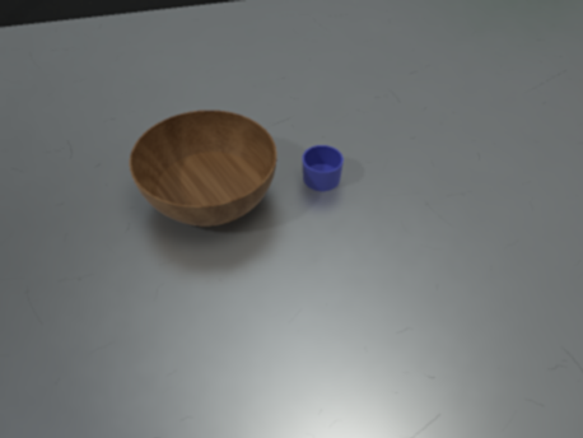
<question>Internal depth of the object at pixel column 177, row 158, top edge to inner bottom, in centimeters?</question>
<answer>Roughly 3.4 centimetres.</answer>
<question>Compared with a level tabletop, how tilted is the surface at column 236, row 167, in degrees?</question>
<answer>Roughly 0 deg.</answer>
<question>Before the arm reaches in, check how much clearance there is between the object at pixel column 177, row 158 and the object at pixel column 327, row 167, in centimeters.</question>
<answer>Roughly 2.5 centimetres.</answer>
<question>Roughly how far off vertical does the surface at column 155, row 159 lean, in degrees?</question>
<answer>Roughly 27 deg.</answer>
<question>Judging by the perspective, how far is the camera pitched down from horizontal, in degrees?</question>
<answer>Roughly 48 deg.</answer>
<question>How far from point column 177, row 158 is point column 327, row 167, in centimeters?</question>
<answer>Roughly 12.7 centimetres.</answer>
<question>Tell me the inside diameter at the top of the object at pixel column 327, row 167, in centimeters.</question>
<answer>Roughly 3.1 centimetres.</answer>
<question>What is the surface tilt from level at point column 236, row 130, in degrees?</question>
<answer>Roughly 74 deg.</answer>
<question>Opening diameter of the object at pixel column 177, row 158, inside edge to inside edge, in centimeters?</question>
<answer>Roughly 10.8 centimetres.</answer>
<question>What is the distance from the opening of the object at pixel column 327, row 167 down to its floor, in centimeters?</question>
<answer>Roughly 1.9 centimetres.</answer>
